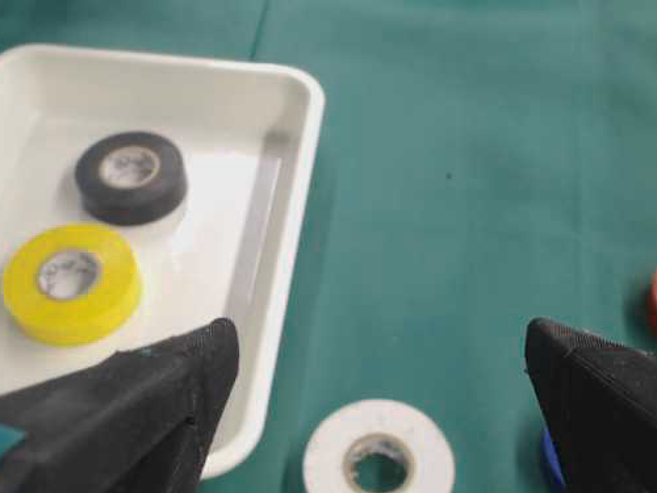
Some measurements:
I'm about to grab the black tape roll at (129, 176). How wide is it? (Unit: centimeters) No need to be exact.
6
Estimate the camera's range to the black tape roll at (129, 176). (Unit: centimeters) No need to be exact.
52
